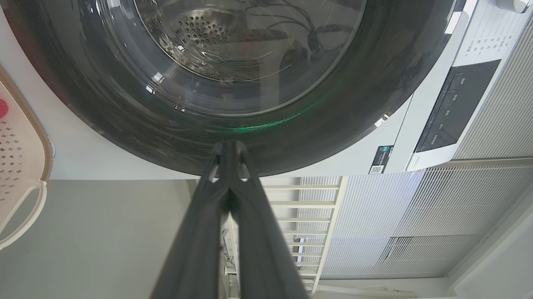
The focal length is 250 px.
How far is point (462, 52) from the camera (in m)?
0.340
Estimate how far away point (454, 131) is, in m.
0.421
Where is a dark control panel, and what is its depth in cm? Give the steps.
Pixel: (456, 113)
Edge pixels: (430, 149), (476, 63)
Size in the image = sqrt((476 - 430)^2 + (149 - 63)^2) = 98 px
Physical size: about 15.5 cm
Distance from the camera = focal length * physical size / size in the image = 250 * 15.5 / 98 = 39.5 cm
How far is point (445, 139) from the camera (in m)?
0.430
